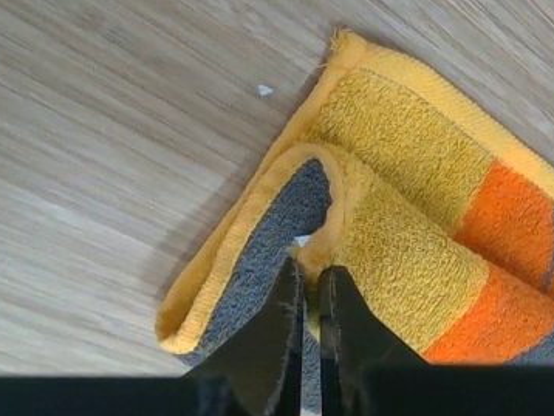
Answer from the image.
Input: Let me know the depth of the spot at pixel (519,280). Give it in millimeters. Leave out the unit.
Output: 201
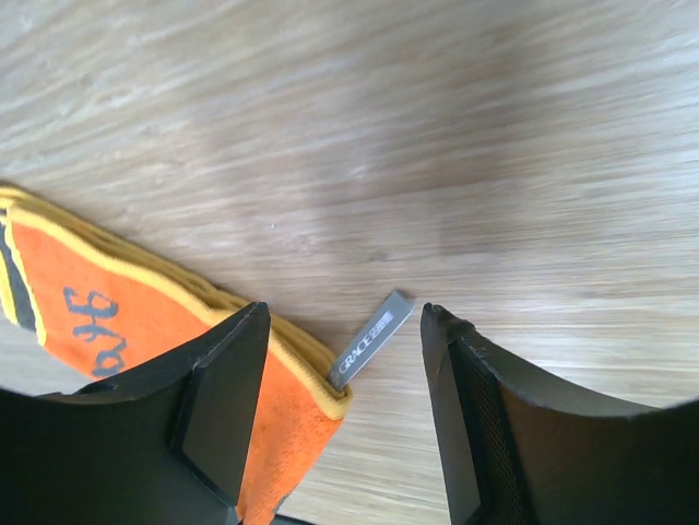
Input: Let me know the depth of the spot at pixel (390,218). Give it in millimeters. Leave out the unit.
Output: 168
